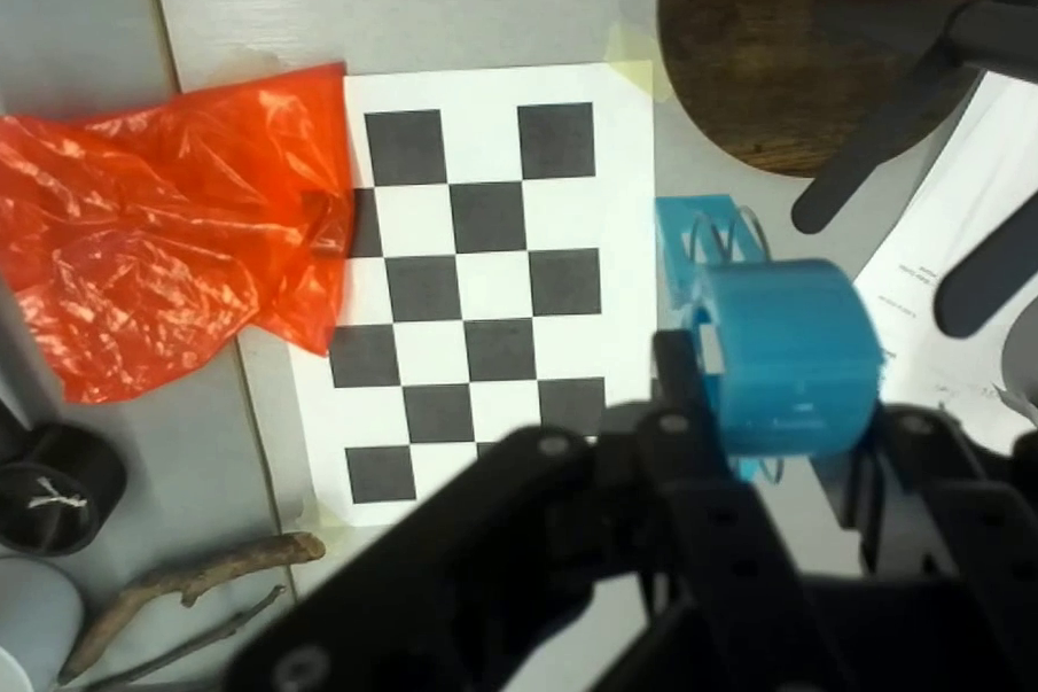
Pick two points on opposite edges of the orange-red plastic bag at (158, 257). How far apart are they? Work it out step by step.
True span ≈ 14.7 cm
Endpoints: (137, 110), (176, 378)
Span in the image = sqrt((176 - 137)^2 + (378 - 110)^2) = 271 px
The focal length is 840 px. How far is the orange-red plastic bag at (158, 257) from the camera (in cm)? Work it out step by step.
Distance = focal length * true span / span in the image = 840 * 14.7 / 271 = 45.6 cm
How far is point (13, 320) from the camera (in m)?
0.472
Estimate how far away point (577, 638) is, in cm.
56.8
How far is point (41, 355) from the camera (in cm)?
48.0
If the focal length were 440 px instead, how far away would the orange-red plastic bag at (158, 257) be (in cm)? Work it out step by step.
Distance = focal length * true span / span in the image = 440 * 14.7 / 271 = 23.9 cm
